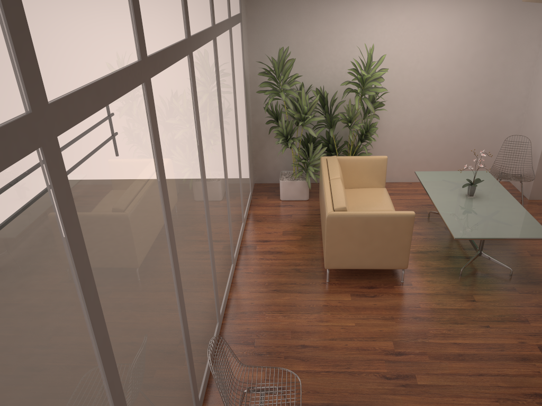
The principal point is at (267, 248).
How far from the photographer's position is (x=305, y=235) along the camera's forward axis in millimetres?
5908

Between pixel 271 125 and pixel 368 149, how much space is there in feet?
4.99

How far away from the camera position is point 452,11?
6.15m

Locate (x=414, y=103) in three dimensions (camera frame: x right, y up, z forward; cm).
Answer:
(213, 209, 675)

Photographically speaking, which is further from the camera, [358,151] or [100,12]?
[358,151]

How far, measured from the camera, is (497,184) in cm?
569

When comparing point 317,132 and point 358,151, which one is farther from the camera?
point 358,151

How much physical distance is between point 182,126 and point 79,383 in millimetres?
1857

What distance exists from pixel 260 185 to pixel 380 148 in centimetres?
193

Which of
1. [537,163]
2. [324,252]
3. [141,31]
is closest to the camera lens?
[141,31]

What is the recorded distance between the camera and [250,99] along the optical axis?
6.85 m

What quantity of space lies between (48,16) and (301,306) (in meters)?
3.59

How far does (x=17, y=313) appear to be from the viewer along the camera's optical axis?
1.25m

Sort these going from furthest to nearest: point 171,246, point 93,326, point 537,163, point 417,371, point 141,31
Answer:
point 537,163, point 417,371, point 171,246, point 141,31, point 93,326

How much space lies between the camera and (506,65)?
253 inches

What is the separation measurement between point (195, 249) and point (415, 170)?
4976 mm

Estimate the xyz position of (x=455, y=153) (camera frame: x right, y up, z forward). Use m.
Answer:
(2.84, 1.44, 7.07)

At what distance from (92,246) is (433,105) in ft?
20.5

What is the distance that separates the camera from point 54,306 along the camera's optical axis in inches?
56.7

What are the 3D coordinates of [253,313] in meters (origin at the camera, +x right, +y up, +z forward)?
(-0.13, -0.63, 4.54)

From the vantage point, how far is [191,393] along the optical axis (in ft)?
10.5

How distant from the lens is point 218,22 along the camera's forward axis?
422 centimetres

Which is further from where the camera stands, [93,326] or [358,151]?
[358,151]
